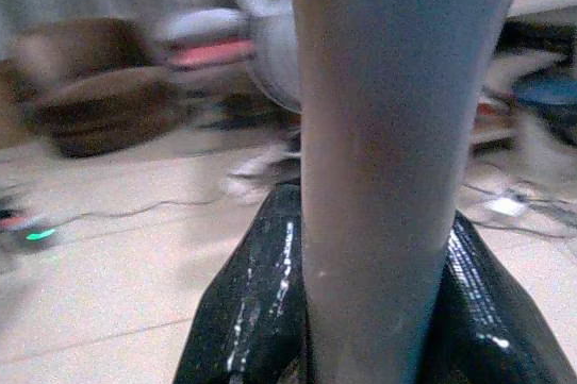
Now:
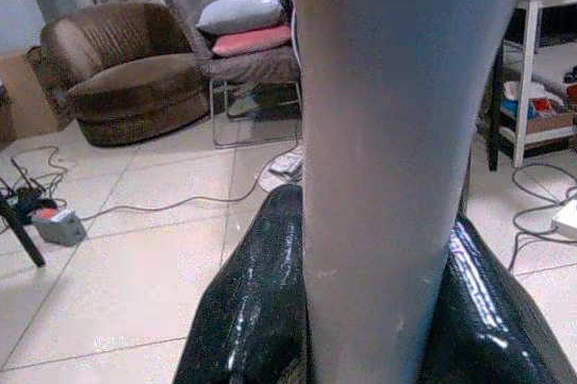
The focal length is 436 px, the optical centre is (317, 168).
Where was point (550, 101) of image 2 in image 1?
[492, 106]
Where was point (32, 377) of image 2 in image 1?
[2, 373]
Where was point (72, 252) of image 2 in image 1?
[40, 258]
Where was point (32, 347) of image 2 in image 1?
[1, 346]
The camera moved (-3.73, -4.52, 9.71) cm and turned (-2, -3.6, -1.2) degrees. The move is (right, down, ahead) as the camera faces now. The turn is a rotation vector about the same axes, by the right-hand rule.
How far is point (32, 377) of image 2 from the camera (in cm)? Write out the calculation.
Match in image 1: (2, 373)
Lens distortion: small
Corrected for the turn = (2, 373) rotated by (2, 3.6, 1.2) degrees = (42, 341)
Disparity in y = 341 - 377 = -36 px
Pixels from centre = 341 - 168 = 173 px
Depth = (focal length * move down - pixels from centre * move ahead) / disparity = (436 * (-4.52) - 173 * 9.71) / (-36) = (-1970.72 - 1679.83) / (-36) = -3650.55 / (-36) = 101.4 cm
